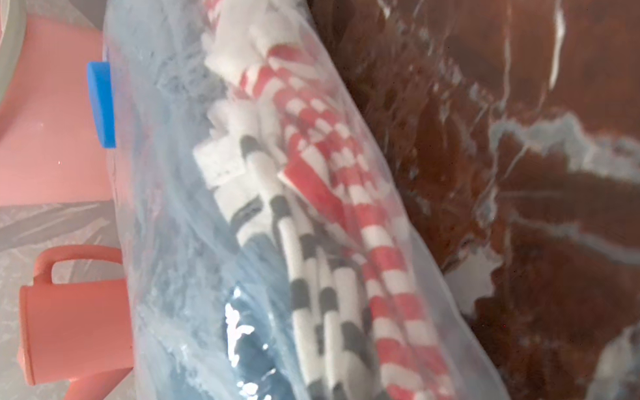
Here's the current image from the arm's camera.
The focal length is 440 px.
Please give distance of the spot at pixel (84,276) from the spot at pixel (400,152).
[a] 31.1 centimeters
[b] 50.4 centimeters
b
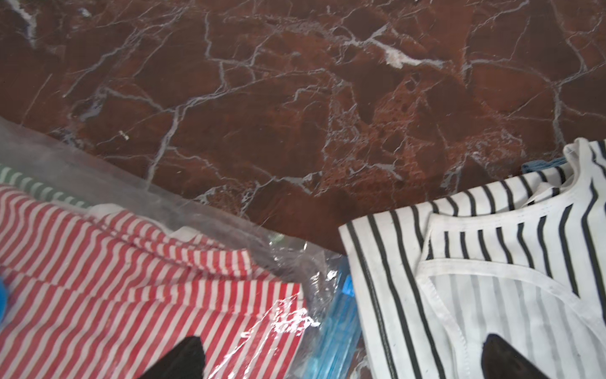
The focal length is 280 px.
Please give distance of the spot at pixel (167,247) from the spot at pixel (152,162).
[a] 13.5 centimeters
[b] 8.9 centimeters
b
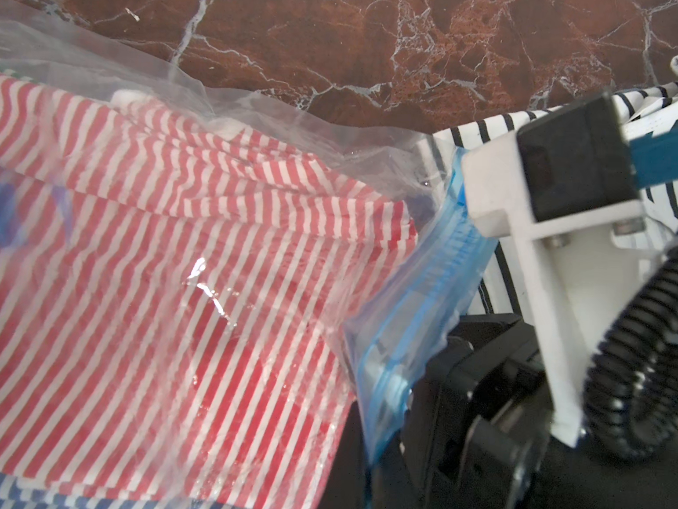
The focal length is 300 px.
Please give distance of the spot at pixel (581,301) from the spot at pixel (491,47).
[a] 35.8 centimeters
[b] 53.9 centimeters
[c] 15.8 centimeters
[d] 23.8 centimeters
d
